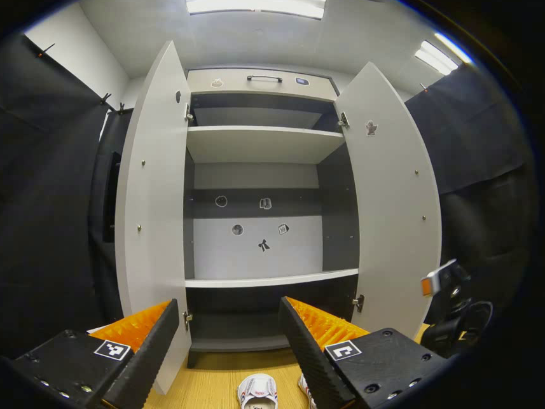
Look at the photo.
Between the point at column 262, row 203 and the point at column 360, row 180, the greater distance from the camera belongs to the point at column 262, row 203.
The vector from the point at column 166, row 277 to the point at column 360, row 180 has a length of 52.0 cm.
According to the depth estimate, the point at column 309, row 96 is 58.5 cm from the camera.
